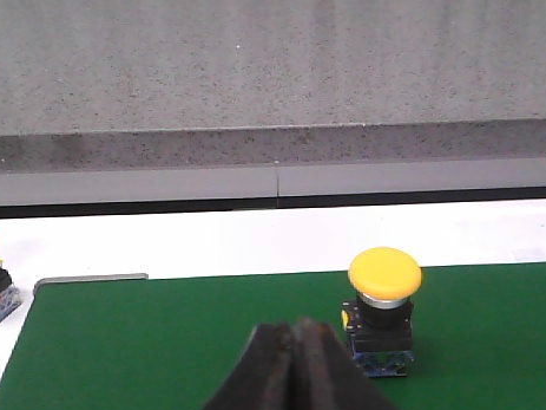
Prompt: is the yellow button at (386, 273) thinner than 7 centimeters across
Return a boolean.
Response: true

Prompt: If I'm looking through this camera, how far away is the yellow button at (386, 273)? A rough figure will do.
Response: Looks like 0.32 meters.

